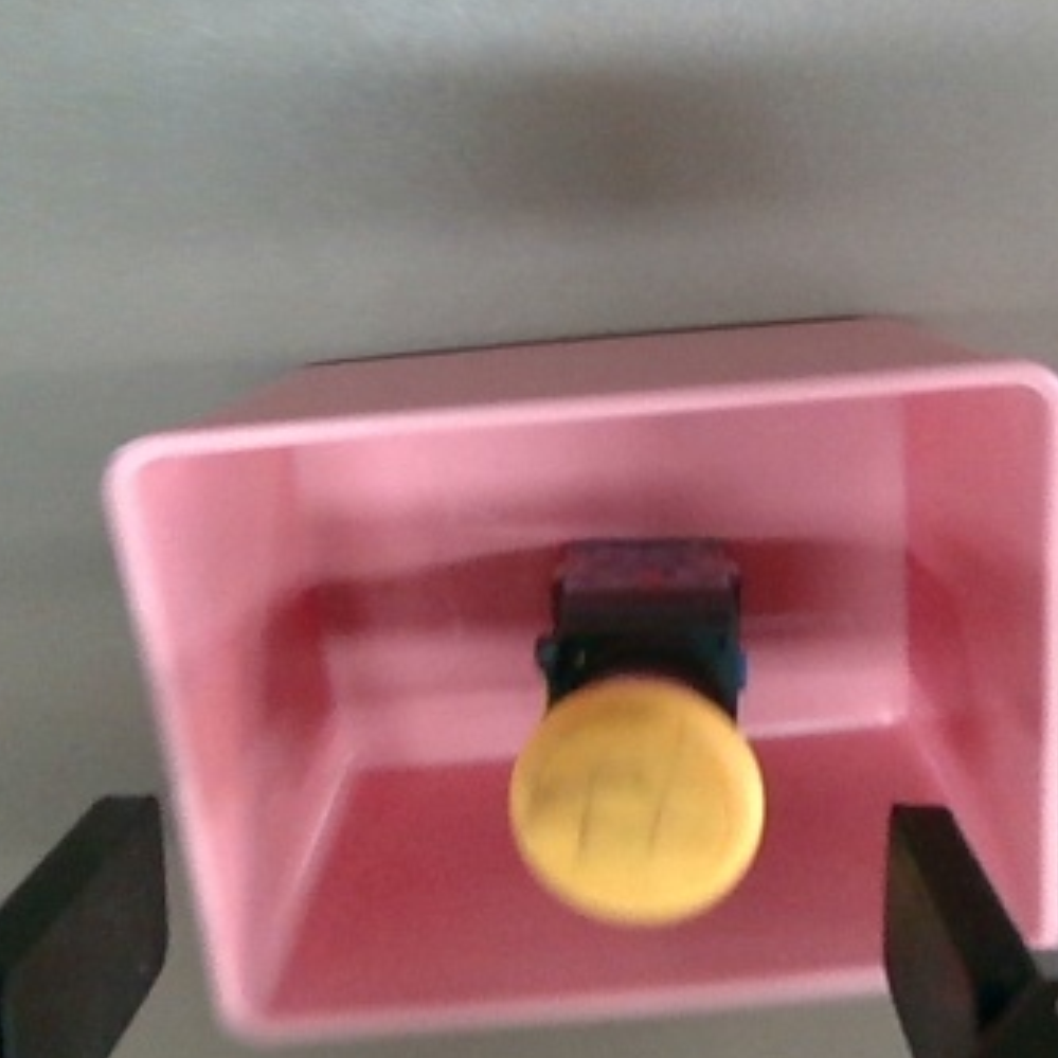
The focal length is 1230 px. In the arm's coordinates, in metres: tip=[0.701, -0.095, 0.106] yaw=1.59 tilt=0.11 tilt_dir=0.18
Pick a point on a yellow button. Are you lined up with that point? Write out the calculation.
Yellow button: at (640, 808)
Going straight down, the gripper lands at: (543, 734)
Offset right in the image ≈ 0.015 m
Offset up in the image ≈ -0.009 m
Image right, in the arm's axes = (cos(yaw), sin(yaw)) = (cos(1.59), sin(1.59)) = (-0.019, 1.000)
Image up, in the arm's axes = (-sin(yaw), cos(yaw)) = (-1.000, -0.019)
Move = offset right × image right + offset up × image up = 0.015 × (-0.019, 1.000) + (-0.009) × (-1.000, -0.019) = (0.009, 0.015) m
Goal = tip + move = (0.701, -0.095) + (0.009, 0.015) = (0.710, -0.080) m
Length of the move = √(0.009² + 0.015²) = 0.017 m
Lined up (within 0.02 m)? 0.017 < 0.02, so yes
